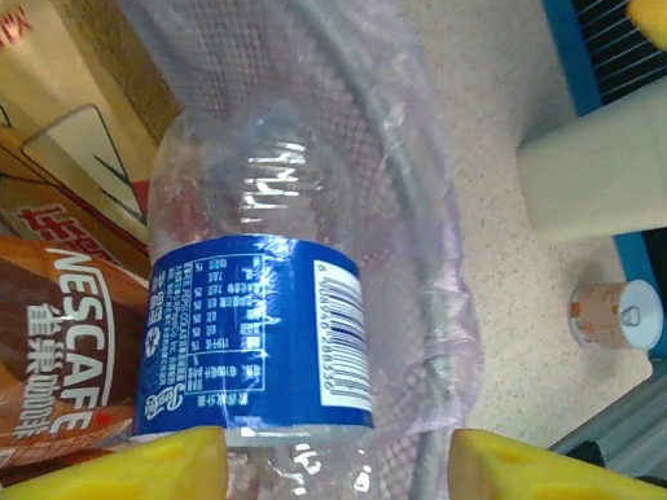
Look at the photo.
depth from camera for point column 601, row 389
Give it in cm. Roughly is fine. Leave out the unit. 57
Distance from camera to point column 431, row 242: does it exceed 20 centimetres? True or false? False.
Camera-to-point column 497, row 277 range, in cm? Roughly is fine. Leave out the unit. 53
